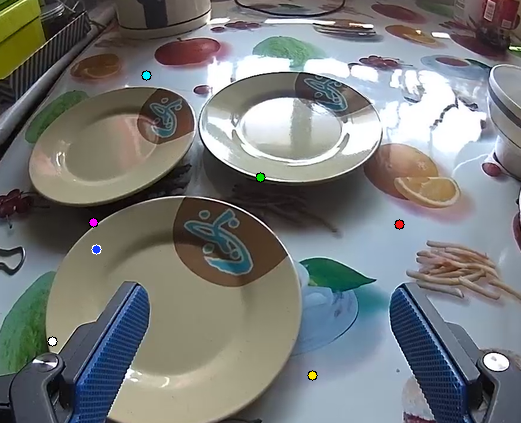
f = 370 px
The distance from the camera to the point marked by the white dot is 170 mm.
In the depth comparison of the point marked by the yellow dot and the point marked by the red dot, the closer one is the point marked by the yellow dot.
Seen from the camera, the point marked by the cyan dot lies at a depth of 378 mm.
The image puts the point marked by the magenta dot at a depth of 246 mm.
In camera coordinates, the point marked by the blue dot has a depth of 216 mm.
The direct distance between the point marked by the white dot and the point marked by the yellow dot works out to 143 mm.
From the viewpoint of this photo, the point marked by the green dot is 245 mm away.
